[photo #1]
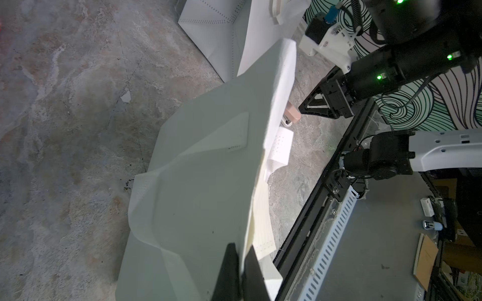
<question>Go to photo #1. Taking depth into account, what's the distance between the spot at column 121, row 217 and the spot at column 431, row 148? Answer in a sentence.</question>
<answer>The distance of the spot at column 121, row 217 from the spot at column 431, row 148 is about 0.550 m.</answer>
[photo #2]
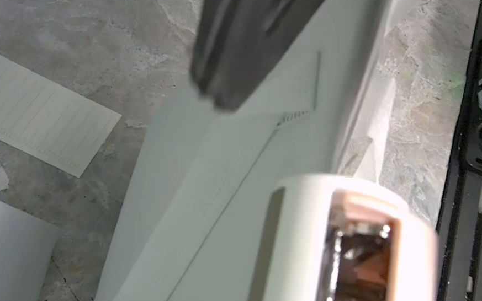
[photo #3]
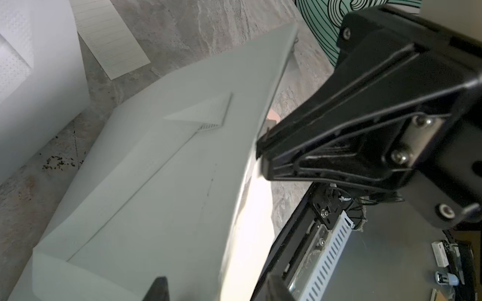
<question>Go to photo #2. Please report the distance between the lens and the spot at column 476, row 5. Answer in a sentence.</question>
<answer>The depth of the spot at column 476, row 5 is 0.479 m.</answer>
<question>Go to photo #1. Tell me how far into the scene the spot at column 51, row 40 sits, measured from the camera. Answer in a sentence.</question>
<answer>By my estimate, the spot at column 51, row 40 is 0.260 m from the camera.</answer>
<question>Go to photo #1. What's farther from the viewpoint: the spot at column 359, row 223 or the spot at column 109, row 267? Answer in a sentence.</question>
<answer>Depth comparison of the spot at column 359, row 223 and the spot at column 109, row 267: the farther is the spot at column 359, row 223.</answer>
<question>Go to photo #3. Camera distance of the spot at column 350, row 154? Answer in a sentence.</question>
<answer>The z-distance from the camera to the spot at column 350, row 154 is 0.137 m.</answer>
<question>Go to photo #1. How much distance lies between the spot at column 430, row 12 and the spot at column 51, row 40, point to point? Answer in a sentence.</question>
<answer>Taking depth into account, the spot at column 430, row 12 and the spot at column 51, row 40 are 0.486 m apart.</answer>
